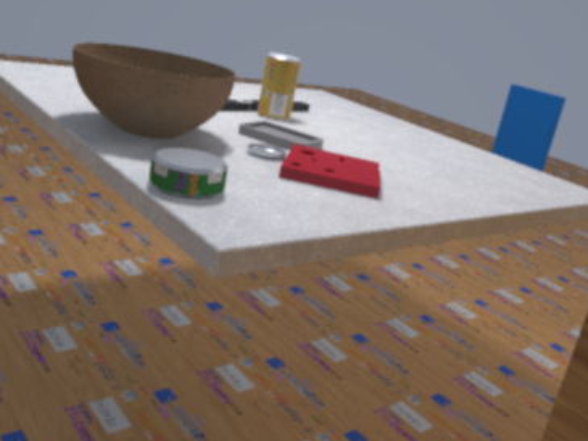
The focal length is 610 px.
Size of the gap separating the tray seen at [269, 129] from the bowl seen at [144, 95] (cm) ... 6.8
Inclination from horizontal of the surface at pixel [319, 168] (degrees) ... 1
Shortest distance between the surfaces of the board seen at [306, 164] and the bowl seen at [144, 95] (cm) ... 11.7
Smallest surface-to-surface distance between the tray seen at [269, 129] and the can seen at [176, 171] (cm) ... 25.0
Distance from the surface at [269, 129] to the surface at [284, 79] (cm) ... 14.4
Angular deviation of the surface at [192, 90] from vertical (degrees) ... 8
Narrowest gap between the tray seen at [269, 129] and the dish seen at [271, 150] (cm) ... 3.6
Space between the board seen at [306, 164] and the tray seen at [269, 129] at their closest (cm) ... 1.3
